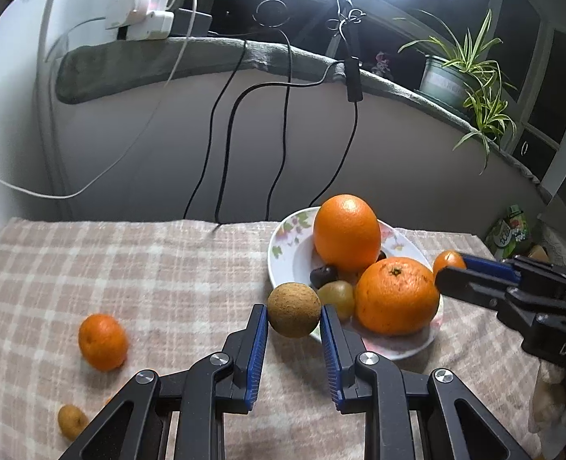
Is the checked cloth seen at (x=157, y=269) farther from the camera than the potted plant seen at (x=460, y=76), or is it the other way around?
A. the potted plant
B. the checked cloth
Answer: A
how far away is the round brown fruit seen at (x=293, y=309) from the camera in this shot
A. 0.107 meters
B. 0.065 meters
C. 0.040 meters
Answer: A
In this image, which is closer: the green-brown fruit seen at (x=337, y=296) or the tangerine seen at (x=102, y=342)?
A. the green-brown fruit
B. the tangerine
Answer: B
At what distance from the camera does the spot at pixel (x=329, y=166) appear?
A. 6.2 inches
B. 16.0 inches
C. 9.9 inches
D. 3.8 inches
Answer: B
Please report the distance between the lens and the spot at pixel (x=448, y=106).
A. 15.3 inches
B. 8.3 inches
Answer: A
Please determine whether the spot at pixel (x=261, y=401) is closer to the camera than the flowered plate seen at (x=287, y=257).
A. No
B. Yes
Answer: B
